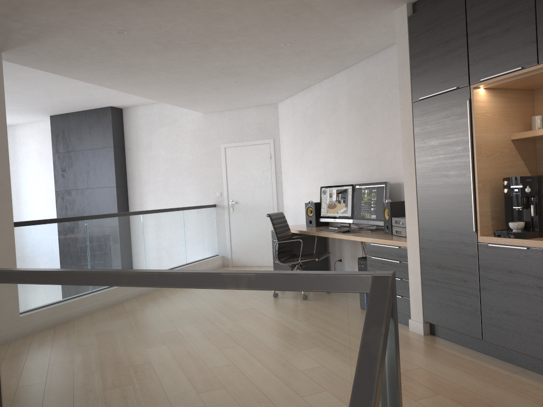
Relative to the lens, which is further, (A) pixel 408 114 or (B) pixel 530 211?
(A) pixel 408 114

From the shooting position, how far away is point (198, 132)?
8298mm

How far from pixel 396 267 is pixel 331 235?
1.13m

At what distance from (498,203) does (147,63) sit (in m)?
3.71

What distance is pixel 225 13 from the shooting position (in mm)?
3788

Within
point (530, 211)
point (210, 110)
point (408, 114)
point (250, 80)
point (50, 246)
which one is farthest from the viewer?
point (210, 110)

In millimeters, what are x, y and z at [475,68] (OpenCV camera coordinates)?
(1388, -922, 3201)

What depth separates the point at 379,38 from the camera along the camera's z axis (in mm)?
4667

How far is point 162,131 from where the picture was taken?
8.58m

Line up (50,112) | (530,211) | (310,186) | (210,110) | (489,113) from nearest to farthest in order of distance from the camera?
1. (530,211)
2. (489,113)
3. (310,186)
4. (210,110)
5. (50,112)

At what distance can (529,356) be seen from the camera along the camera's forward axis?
3.01 m

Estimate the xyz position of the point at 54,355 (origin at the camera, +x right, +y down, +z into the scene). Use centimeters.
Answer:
(-78, 55, 170)

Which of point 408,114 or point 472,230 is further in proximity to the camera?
point 408,114

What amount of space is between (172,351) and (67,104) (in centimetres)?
782

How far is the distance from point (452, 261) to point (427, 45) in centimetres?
166

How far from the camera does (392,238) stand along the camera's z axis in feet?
14.3

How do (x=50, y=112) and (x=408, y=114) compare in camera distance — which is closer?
(x=408, y=114)

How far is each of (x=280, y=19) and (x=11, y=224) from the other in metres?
3.11

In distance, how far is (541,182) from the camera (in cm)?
298

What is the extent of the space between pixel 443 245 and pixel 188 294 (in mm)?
2635

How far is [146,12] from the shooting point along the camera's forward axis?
145 inches

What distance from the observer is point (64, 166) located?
9085 mm

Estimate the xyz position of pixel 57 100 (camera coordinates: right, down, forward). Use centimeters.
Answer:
(-361, -173, 792)
